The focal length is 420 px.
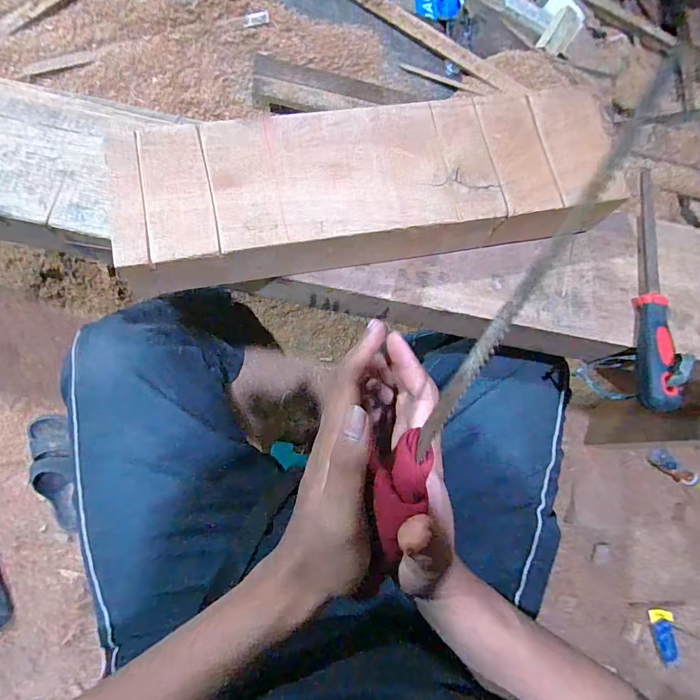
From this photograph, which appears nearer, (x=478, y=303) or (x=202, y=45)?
(x=478, y=303)

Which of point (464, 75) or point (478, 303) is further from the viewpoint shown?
point (464, 75)

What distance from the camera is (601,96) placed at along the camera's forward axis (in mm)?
1015

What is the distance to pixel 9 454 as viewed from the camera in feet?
3.264

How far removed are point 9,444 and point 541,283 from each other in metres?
1.199

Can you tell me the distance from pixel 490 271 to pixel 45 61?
0.843m

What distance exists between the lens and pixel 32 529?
992 millimetres

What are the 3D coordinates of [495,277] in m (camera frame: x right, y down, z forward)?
(0.138, -0.069, 0.394)

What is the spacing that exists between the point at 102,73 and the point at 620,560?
1569mm

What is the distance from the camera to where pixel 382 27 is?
83.8cm

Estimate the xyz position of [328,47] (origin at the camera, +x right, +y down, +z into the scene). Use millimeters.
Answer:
(-43, -585, 806)

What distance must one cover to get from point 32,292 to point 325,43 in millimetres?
806

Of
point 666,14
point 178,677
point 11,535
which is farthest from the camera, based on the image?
point 666,14

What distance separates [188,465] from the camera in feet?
1.445

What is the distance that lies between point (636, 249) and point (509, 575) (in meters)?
0.351

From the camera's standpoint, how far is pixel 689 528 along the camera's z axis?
110.2 centimetres

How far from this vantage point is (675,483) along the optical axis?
3.582ft

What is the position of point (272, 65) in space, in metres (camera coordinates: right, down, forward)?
(-0.144, -0.531, 0.777)

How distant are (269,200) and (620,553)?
1.248 metres

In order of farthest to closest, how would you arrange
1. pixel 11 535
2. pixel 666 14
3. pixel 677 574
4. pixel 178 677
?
pixel 666 14
pixel 677 574
pixel 11 535
pixel 178 677

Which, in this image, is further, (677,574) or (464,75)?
(677,574)

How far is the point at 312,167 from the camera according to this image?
13.24 inches

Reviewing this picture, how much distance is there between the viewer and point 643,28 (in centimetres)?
131.6
